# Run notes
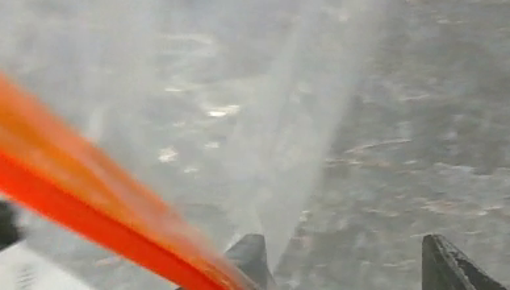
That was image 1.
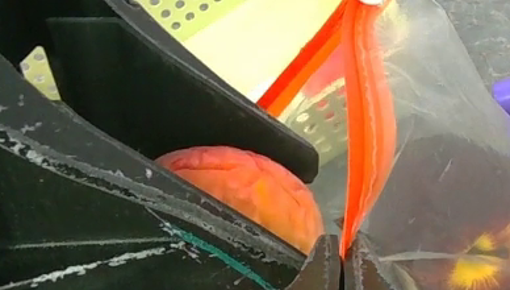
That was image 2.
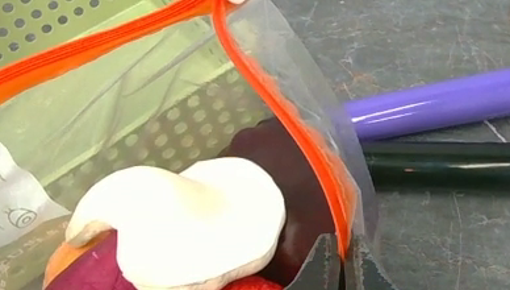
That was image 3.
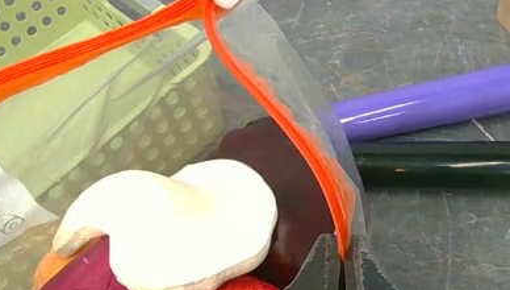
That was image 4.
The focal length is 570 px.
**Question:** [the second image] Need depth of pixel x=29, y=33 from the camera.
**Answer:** approximately 17.1 centimetres

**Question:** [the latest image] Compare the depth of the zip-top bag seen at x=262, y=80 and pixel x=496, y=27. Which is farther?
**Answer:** pixel x=496, y=27

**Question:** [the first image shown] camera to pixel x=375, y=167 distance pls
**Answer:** approximately 31.5 centimetres

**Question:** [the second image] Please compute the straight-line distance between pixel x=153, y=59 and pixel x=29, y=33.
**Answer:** approximately 3.4 centimetres

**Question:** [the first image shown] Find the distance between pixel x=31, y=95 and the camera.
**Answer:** approximately 40.7 centimetres

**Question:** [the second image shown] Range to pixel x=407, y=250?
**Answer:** approximately 14.5 centimetres

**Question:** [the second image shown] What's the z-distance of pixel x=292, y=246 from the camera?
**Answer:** approximately 15.8 centimetres

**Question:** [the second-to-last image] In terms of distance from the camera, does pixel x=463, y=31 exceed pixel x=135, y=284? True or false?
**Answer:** true

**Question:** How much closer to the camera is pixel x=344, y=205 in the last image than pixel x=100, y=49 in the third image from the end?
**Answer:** 3.7 centimetres

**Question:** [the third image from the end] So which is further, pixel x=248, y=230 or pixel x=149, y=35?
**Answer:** pixel x=149, y=35

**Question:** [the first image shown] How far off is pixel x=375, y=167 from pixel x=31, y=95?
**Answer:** approximately 23.7 centimetres

